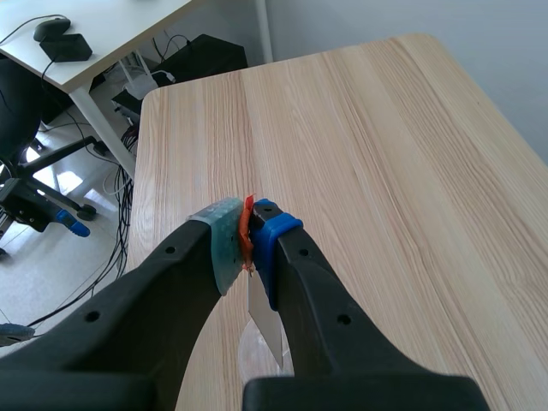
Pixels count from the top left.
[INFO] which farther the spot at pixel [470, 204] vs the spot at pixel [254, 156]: The spot at pixel [254, 156].
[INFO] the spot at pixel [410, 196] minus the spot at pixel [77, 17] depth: -0.442 metres.
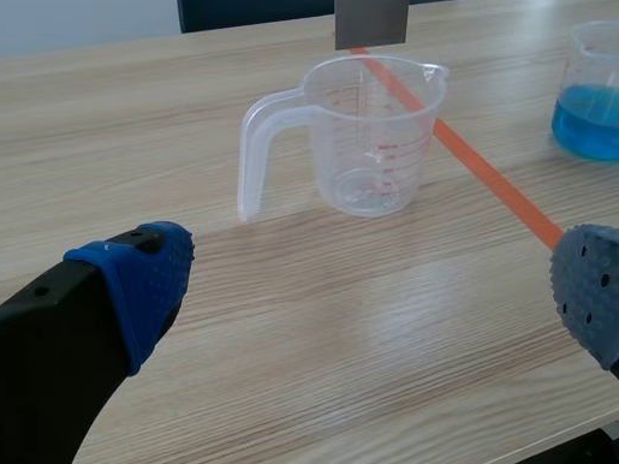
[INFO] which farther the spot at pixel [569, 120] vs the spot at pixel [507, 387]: The spot at pixel [569, 120].
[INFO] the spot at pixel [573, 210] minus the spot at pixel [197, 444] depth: 0.121 metres.
